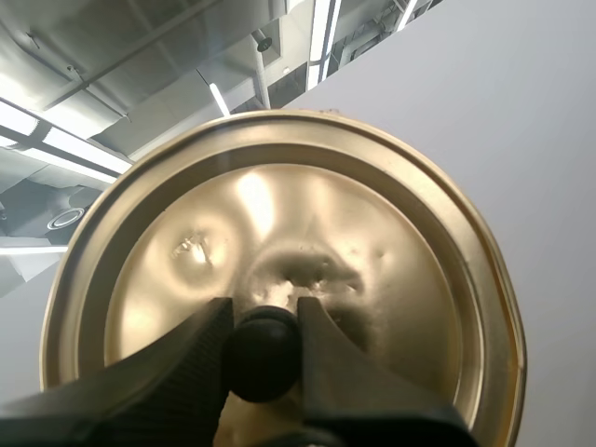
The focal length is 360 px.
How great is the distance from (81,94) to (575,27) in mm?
777

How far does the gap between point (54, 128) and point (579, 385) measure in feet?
2.702

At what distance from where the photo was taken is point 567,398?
1.464 feet

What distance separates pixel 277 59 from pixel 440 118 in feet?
2.375

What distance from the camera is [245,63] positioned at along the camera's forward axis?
0.814 meters

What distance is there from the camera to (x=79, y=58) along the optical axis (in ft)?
1.956

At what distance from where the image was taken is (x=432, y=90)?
0.438 meters

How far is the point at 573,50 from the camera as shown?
1.474ft

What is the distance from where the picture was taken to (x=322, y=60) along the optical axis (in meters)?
1.052

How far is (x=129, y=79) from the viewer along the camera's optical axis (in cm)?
68.4

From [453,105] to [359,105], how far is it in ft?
0.376

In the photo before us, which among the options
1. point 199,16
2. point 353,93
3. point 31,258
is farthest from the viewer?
point 31,258

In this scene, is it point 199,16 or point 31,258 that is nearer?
point 199,16

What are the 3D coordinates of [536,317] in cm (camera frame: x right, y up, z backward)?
(28.9, -11.8, -44.7)

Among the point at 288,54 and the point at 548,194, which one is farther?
the point at 288,54

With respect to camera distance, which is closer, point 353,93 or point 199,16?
point 353,93

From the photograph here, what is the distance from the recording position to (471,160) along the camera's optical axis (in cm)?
44.0

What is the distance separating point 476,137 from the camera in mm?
440

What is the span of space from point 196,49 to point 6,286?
0.817 m

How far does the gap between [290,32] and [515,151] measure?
733 mm

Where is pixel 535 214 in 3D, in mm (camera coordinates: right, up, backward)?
(285, 10, -444)

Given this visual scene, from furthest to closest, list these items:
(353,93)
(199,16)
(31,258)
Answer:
(31,258), (199,16), (353,93)

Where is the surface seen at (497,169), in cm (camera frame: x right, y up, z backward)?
(23.7, 6.6, -44.1)
